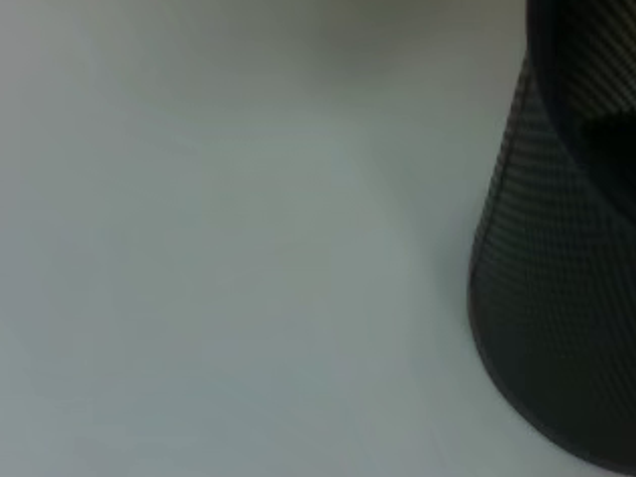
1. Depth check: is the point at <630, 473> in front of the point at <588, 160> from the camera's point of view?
no
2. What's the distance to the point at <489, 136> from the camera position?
about 27.0 centimetres
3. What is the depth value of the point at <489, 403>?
about 24.6 centimetres
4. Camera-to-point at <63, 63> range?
about 27.8 centimetres
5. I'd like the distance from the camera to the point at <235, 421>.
about 24.5 centimetres
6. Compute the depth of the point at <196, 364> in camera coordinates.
about 25.0 centimetres
